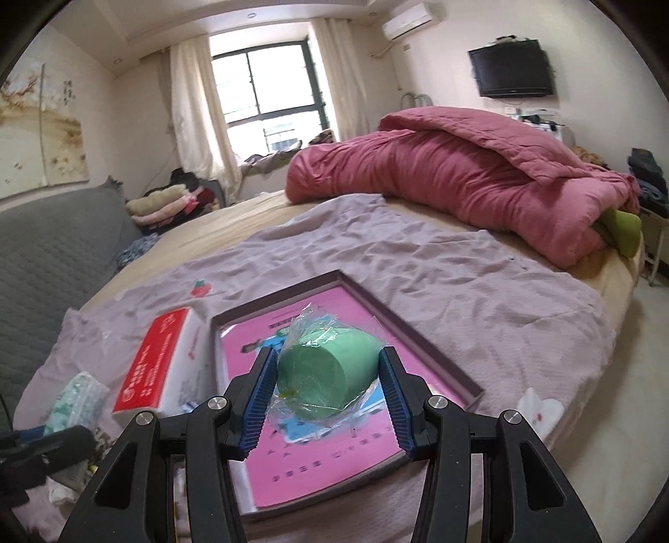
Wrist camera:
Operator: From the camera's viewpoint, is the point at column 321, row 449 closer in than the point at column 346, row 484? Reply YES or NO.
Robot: NO
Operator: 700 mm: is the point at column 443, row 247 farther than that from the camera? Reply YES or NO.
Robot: NO
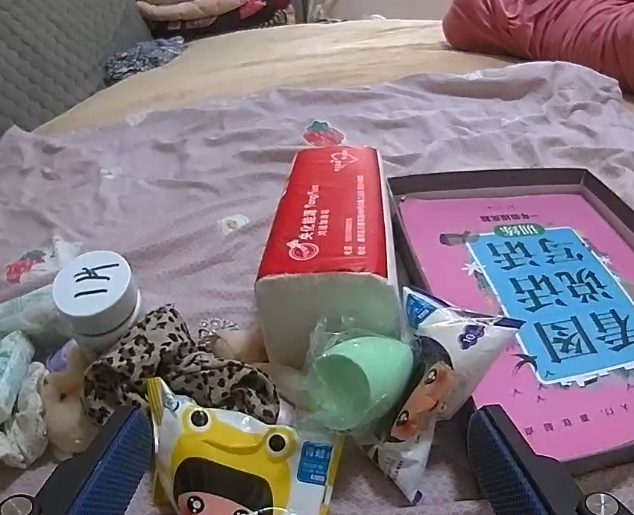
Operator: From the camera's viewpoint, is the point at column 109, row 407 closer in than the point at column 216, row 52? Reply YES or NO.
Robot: YES
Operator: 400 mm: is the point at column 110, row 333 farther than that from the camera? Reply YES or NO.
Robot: NO
